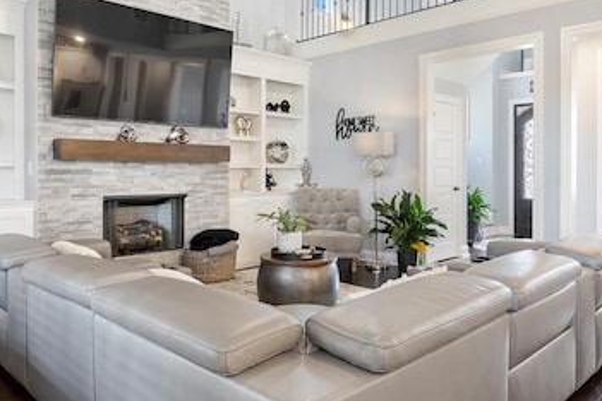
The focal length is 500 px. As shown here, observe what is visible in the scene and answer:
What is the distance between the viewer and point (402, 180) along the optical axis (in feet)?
21.5

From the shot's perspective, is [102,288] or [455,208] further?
[455,208]

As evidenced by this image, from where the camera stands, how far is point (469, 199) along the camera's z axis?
808 centimetres

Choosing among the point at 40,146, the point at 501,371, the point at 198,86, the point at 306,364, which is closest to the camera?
the point at 306,364

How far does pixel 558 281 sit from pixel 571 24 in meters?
3.63

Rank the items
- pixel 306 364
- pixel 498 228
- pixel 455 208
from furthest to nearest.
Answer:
pixel 498 228, pixel 455 208, pixel 306 364

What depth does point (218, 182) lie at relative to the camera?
599 centimetres

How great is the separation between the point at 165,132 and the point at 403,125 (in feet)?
9.90

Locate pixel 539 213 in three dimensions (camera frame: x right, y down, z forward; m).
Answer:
(2.45, 0.12, 5.22)

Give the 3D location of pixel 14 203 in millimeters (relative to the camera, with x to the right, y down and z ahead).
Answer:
(-2515, 11, 4413)

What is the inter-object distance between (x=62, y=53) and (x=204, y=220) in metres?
2.31

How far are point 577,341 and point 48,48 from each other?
4728mm

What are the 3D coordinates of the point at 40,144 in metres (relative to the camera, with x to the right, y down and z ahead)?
(-2.38, -0.52, 4.56)

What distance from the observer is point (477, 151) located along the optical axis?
29.5ft

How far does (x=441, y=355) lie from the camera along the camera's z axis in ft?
5.16

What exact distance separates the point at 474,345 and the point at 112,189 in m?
4.19

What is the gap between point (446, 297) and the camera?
1722 mm

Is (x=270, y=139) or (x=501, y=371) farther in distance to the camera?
(x=270, y=139)

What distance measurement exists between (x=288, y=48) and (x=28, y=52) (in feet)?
12.3

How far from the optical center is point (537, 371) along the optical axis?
7.13 feet

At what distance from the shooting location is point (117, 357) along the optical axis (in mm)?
1799

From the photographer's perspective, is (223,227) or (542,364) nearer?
(542,364)

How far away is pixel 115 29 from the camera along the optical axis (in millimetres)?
4903
